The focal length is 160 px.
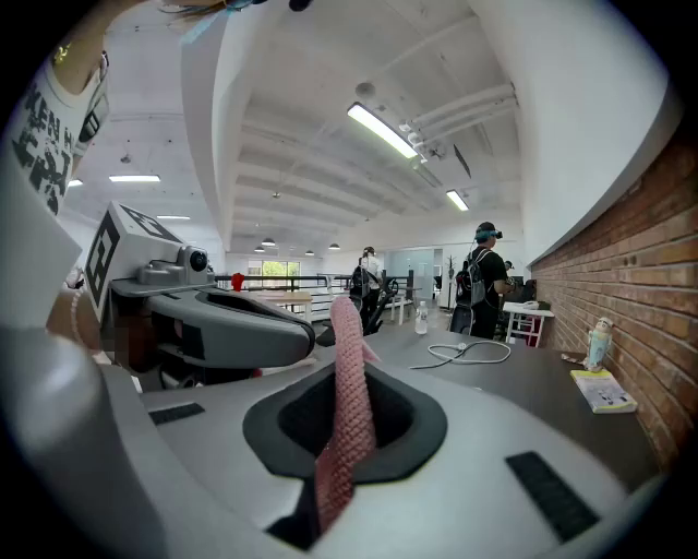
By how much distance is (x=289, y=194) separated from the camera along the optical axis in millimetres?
4173

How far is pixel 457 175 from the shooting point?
2.47m

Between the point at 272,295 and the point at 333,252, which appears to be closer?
the point at 272,295

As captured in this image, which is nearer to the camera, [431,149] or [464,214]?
[431,149]

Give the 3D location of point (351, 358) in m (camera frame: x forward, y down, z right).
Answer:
(0.088, 0.047, 0.000)

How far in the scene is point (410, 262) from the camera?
19.802 ft

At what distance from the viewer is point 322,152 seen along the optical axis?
2730 millimetres

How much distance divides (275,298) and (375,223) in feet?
17.24

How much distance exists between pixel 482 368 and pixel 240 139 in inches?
161.63

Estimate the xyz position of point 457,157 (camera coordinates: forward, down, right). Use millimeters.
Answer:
(1944, -1848, 1644)

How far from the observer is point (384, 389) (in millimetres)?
71

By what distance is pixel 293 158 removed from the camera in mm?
2950

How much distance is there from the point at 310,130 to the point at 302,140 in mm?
279

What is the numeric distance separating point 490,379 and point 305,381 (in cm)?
71.8

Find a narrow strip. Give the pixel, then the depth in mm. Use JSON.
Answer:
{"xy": [346, 328], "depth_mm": 101}

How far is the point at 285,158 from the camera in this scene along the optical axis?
291.1 centimetres

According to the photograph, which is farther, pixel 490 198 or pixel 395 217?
pixel 395 217

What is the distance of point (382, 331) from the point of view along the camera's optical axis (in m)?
1.03

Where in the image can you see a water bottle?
(421, 319)
